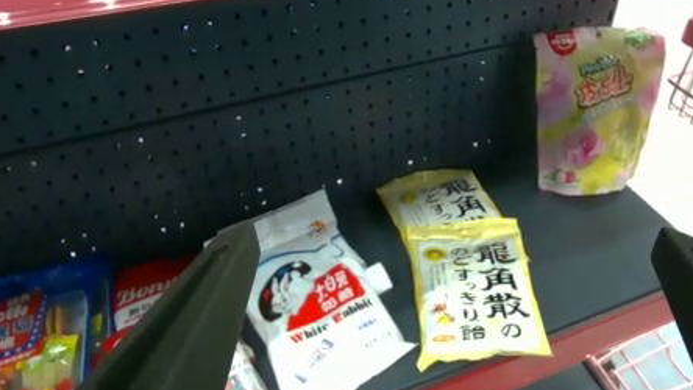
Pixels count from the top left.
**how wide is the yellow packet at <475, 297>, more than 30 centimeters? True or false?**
False.

